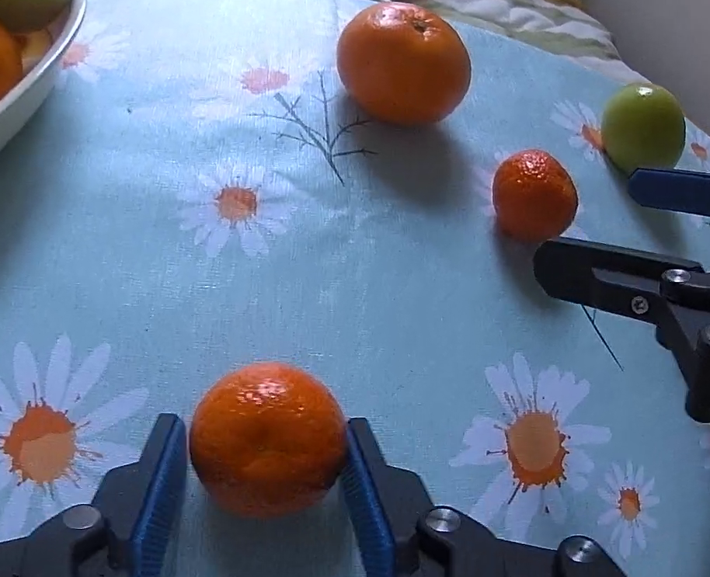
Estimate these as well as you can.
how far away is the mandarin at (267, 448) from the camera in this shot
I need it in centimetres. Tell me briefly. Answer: Somewhere near 9.6cm.
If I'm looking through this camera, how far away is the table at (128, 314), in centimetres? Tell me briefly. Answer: Somewhere near 13.2cm.
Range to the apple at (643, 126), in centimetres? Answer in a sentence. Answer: It's about 21.5cm away.
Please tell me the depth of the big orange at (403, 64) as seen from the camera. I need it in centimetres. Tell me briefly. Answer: 17.0cm, roughly.
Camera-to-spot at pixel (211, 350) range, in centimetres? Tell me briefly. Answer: Somewhere near 13.4cm.
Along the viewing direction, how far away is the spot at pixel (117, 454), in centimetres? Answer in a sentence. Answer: It's 11.2cm away.
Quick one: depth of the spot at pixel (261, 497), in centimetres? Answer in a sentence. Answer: The camera is 9.7cm from the spot at pixel (261, 497).
